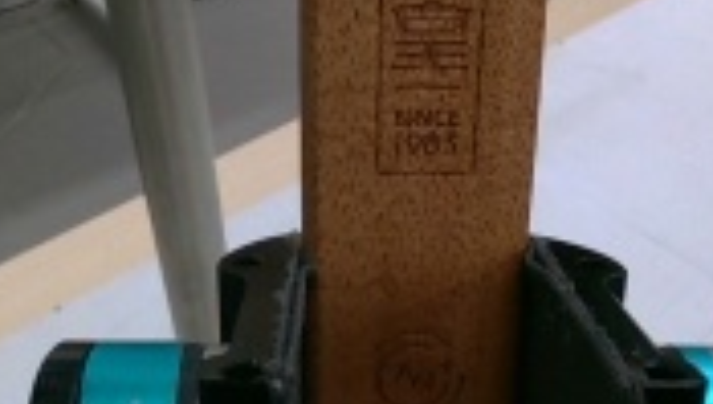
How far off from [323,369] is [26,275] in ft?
1.366

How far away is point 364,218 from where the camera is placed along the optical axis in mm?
96

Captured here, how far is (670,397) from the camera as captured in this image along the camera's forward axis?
68mm

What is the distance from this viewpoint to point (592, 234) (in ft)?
1.597

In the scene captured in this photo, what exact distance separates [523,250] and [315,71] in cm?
3.0

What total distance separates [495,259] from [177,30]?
0.119m

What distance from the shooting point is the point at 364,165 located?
0.096 meters

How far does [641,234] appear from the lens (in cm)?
48.7

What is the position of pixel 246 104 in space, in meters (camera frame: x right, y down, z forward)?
(-0.222, -0.193, 1.790)

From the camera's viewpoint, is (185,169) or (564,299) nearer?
(564,299)

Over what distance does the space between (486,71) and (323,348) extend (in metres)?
0.034

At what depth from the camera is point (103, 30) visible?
2.009 m

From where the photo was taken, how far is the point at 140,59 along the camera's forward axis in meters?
0.196

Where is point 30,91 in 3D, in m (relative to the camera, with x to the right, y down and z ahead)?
(-0.670, -0.224, 1.813)

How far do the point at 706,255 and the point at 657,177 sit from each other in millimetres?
68

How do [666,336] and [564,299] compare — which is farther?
[666,336]

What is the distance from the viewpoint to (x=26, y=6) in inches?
83.05

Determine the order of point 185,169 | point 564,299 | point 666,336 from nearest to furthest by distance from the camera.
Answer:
point 564,299, point 185,169, point 666,336

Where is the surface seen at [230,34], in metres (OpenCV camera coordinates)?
(-0.284, -0.371, 2.005)

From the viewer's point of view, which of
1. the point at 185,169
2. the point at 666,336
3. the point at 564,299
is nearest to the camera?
the point at 564,299

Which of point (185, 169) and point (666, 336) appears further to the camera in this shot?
point (666, 336)

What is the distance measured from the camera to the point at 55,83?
1.831 meters

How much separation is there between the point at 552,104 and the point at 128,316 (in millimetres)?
309
